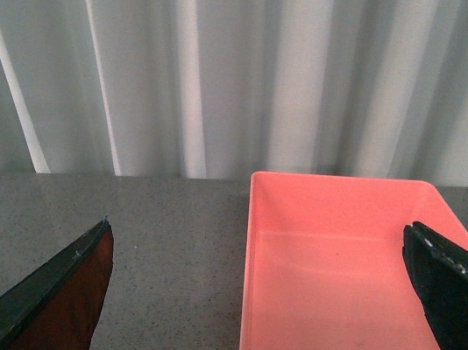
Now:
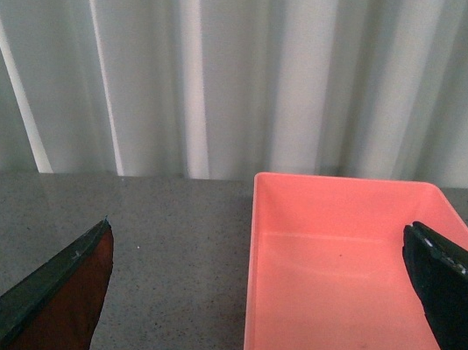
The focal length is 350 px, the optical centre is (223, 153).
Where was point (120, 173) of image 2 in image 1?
[117, 173]
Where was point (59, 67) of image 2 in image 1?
[56, 68]
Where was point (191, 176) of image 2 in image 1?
[188, 176]
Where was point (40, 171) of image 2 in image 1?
[38, 171]
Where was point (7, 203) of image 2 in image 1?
[4, 203]
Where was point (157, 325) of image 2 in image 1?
[154, 324]
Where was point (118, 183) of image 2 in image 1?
[116, 183]
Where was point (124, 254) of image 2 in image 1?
[122, 253]
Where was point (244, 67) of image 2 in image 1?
[240, 67]
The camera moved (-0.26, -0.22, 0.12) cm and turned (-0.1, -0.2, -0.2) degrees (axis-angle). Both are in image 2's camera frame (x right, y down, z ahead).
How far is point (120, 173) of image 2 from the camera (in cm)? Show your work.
Same point in image 1: (117, 173)
Lens distortion: small
With the camera's turn undone = (117, 173) rotated by (0.1, 0.2, 0.2) degrees = (118, 172)
Shift in x = 118 − 120 = -2 px, too small to triangulate
Estimated depth ≈ 67.8 cm
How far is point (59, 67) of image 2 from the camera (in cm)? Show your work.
Same point in image 1: (56, 68)
Lens distortion: small
With the camera's turn undone = (56, 68) rotated by (0.1, 0.2, 0.2) degrees = (58, 67)
Shift in x = 58 − 59 = -1 px, too small to triangulate
Estimated depth ≈ 60.0 cm
